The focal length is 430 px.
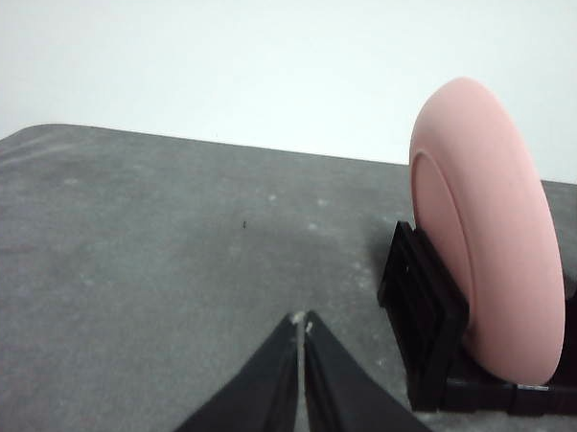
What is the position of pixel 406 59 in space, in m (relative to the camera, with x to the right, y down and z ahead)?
(0.179, -0.236, 0.658)

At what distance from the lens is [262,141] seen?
72.0cm

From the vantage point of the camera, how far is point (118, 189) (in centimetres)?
52.3

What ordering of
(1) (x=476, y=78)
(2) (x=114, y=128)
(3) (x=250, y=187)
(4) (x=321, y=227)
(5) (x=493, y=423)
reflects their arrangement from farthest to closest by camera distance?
(2) (x=114, y=128) → (1) (x=476, y=78) → (3) (x=250, y=187) → (4) (x=321, y=227) → (5) (x=493, y=423)

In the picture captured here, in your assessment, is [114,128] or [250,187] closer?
[250,187]

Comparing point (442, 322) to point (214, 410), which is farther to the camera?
point (442, 322)

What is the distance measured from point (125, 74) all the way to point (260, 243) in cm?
40.3

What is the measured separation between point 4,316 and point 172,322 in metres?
0.115

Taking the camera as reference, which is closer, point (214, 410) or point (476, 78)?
point (214, 410)

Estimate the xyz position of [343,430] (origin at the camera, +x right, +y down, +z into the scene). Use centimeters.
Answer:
(0.9, 3.4, 6.9)

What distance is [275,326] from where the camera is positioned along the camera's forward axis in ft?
1.107

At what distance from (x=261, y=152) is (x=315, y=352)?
63.0cm

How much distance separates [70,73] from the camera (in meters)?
0.680

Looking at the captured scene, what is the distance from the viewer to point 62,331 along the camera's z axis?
0.307 meters

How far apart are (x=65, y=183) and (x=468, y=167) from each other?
45.9cm

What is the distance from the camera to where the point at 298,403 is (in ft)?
0.903

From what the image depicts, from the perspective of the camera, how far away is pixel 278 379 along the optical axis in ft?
0.279

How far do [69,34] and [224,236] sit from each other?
0.434 meters

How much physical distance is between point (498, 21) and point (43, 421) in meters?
0.709

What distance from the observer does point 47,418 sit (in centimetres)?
24.7

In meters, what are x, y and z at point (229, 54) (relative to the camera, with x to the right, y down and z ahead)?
(-0.088, -0.243, 0.661)

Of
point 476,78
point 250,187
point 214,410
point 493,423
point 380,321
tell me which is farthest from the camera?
point 476,78

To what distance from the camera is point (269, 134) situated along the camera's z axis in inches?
28.13
